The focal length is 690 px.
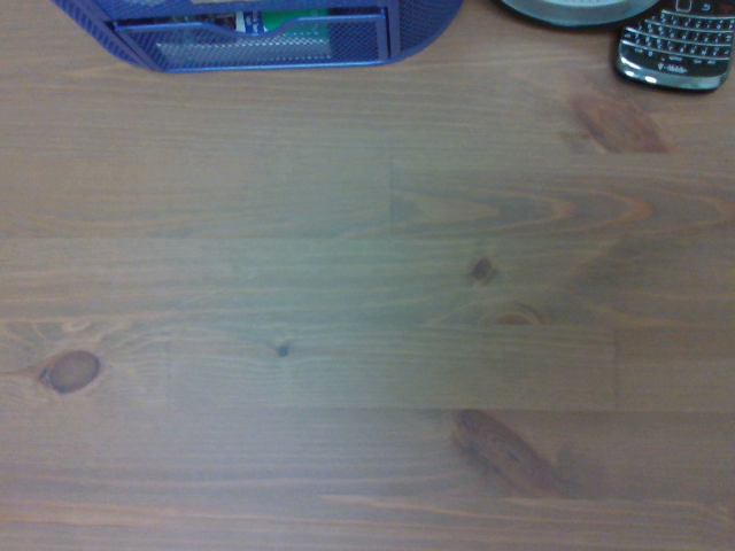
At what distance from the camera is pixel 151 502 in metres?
0.379

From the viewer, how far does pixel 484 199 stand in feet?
1.272

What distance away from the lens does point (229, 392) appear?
1.262ft

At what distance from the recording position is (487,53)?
39.5cm

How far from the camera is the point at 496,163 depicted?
0.389 metres

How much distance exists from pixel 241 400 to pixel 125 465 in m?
0.071

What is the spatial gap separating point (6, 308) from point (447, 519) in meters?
0.270

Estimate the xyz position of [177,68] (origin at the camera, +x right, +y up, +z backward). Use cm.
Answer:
(-10.9, 11.5, -40.1)

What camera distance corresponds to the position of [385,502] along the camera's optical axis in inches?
14.69

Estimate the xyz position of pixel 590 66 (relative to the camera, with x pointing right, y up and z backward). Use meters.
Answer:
(0.124, 0.113, -0.391)

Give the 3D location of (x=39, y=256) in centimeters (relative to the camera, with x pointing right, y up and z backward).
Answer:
(-18.7, 0.7, -39.8)

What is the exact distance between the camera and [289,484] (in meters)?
0.377

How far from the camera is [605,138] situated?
387 millimetres

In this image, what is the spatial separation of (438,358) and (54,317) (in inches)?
8.49

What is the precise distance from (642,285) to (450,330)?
106 millimetres

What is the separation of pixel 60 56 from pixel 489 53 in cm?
24.9

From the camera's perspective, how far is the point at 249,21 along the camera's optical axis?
35.9cm

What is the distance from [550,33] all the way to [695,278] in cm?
15.7
